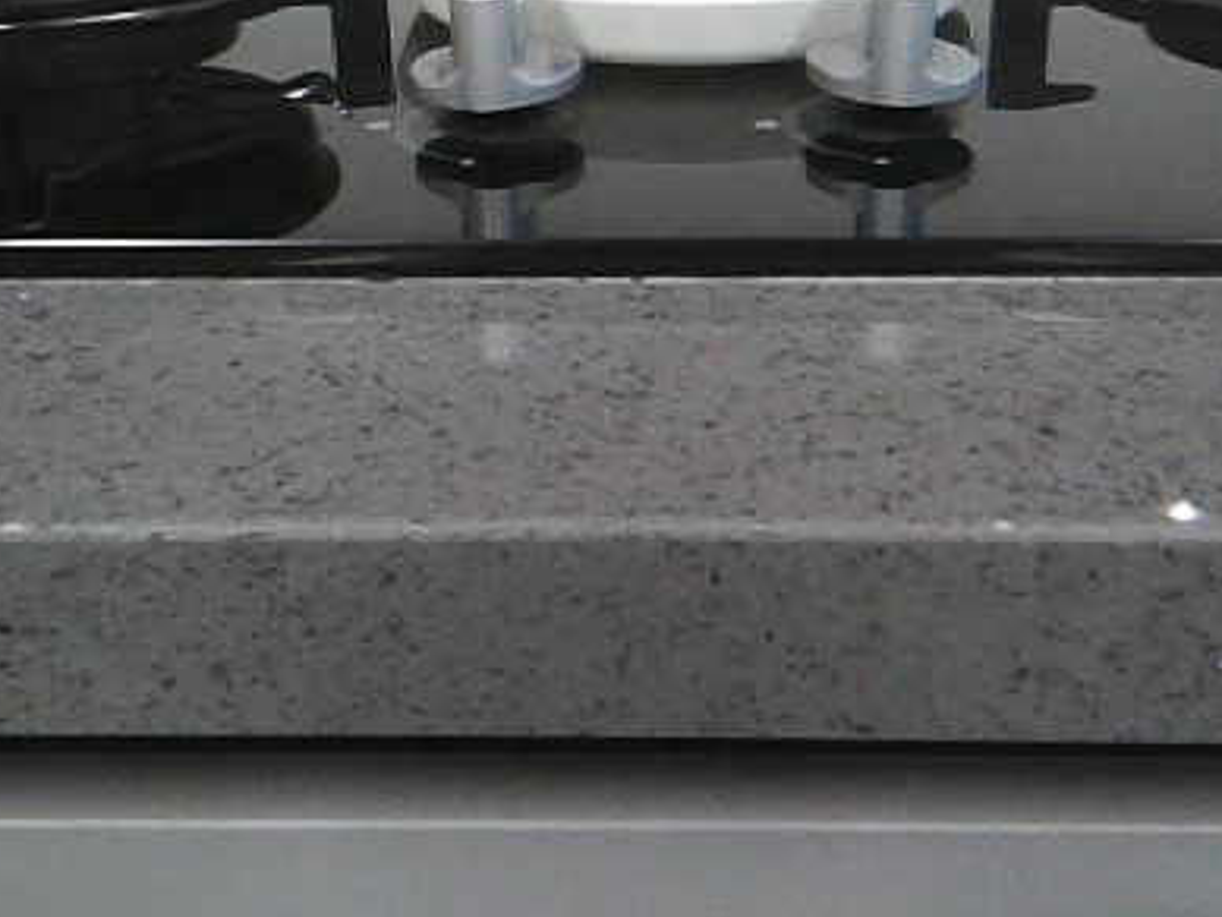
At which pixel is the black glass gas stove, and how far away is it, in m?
(250, 58), 0.835 m
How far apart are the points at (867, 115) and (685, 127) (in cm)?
6.3
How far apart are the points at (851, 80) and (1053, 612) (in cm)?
15.1
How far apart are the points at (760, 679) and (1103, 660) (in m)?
0.053
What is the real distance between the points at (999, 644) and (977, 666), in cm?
0.5
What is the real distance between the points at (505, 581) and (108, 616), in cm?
6.2
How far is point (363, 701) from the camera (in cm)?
24.4
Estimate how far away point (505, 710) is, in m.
0.244
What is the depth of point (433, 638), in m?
0.239
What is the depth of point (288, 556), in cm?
23.3
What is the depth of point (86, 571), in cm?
23.5
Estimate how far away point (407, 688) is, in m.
0.242
